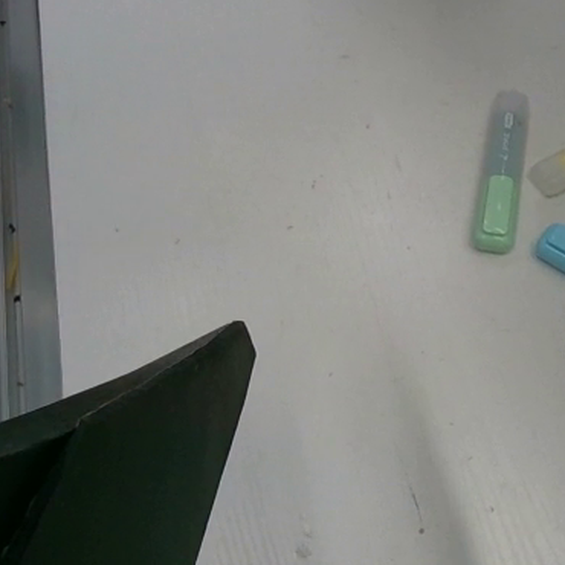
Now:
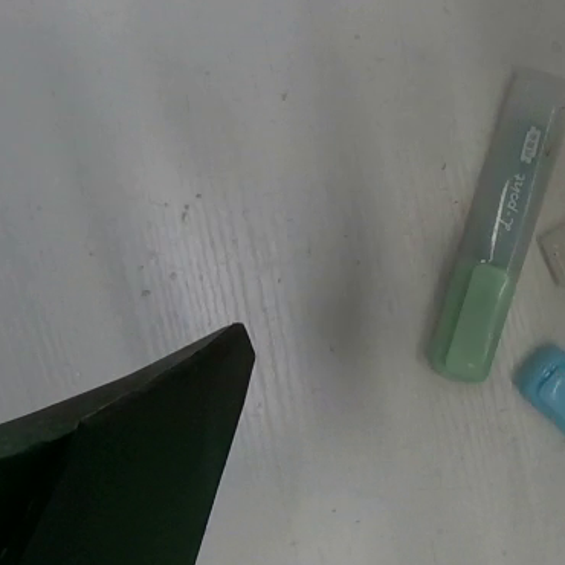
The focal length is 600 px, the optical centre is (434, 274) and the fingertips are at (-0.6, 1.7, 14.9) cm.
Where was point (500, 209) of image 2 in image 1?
[498, 153]
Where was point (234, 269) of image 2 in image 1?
[343, 209]
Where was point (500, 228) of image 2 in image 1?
[500, 160]
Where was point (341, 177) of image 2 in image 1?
[404, 159]
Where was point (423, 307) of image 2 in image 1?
[464, 217]
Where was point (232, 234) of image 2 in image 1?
[342, 192]
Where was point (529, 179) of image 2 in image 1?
[512, 136]
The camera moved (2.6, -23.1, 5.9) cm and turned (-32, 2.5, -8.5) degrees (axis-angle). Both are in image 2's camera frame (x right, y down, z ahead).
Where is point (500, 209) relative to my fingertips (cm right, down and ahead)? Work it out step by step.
Same point in image 1: (498, 153)
Lens distortion: small
With the camera's turn undone = (498, 153) rotated by (32, -2.5, 8.5) degrees = (542, -275)
Disparity in y = -275 - 209 = -484 px
Pixels from centre = -275 - 274 = -549 px
Depth = (focal length * move down - pixels from centre * move ahead) / disparity = (600 * (-23.1) - (-549) * 5.9) / (-484) = (-13860 - (-3239.1)) / (-484) = -10620.9 / (-484) = 21.9 cm
Right of the camera = (x - centre x) * depth / focal length = (500 - 434) * 21.9 / 600 = 2.4 cm
Down from the camera = (y - centre y) * depth / focal length = (209 - 274) * 21.9 / 600 = -2.4 cm
Offset = (right, down, depth) - fingertips = (2.4, -2.4, 21.9) - (-0.6, 1.7, 14.9) = (3.0, -4.1, 7.0) cm
Between the fingers? no
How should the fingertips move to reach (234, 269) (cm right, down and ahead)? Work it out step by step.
Same point in image 1: (343, 209)
Lens distortion: small
With the camera's turn undone = (343, 209) rotated by (32, -2.5, 8.5) degrees = (330, -220)
Disparity in y = -220 - 269 = -489 px
Pixels from centre = -220 - 274 = -494 px
Depth = (focal length * move down - pixels from centre * move ahead) / disparity = (600 * (-23.1) - (-494) * 5.9) / (-489) = (-13860 - (-2914.6)) / (-489) = -10945.4 / (-489) = 22.4 cm
Right of the camera = (x - centre x) * depth / focal length = (234 - 434) * 22.4 / 600 = -7.5 cm
Down from the camera = (y - centre y) * depth / focal length = (269 - 274) * 22.4 / 600 = -0.2 cm
Offset = (right, down, depth) - fingertips = (-7.5, -0.2, 22.4) - (-0.6, 1.7, 14.9) = (-6.9, -1.9, 7.5) cm
Between the fingers? no
